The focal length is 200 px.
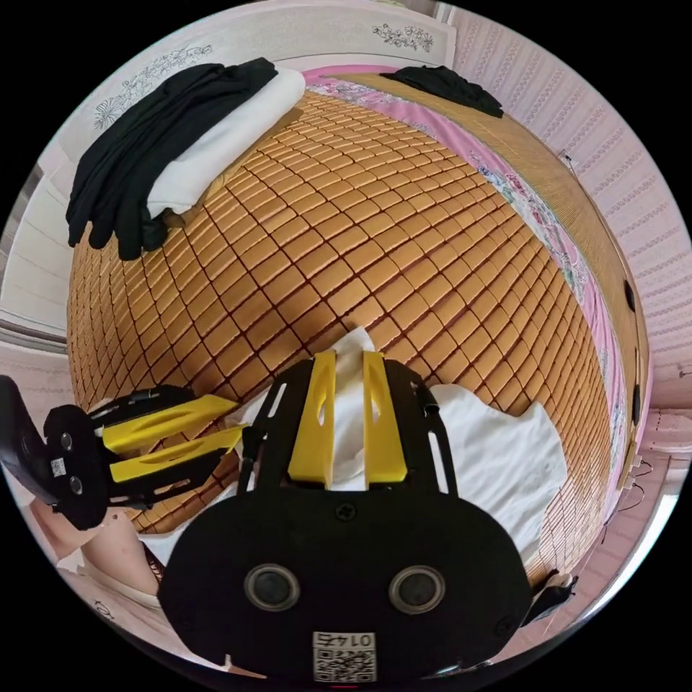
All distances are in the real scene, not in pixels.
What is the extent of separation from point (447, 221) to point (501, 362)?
16.0 centimetres

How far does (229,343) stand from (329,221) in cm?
14.4

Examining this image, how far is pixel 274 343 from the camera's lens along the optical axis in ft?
0.516

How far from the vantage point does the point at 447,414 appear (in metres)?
0.153

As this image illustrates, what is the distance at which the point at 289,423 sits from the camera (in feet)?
0.243

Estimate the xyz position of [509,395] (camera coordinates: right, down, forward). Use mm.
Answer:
(167, 42, 161)

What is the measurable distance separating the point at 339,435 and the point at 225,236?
21.6 cm

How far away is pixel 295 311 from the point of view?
0.526 ft

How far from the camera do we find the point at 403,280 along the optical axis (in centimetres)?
16.7

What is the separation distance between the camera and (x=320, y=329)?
16.0 centimetres

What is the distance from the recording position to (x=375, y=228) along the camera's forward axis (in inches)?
6.74

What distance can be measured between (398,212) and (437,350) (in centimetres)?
14.5

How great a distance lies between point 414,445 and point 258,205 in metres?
0.243

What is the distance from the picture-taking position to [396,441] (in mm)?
68

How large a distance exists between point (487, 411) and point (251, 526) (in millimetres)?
195

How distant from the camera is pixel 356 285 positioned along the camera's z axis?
0.540 ft

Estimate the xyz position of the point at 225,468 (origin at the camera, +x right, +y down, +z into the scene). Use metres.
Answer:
(-0.105, 0.102, 0.144)

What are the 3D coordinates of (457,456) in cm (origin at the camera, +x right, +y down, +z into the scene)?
(10.1, 9.2, 15.0)
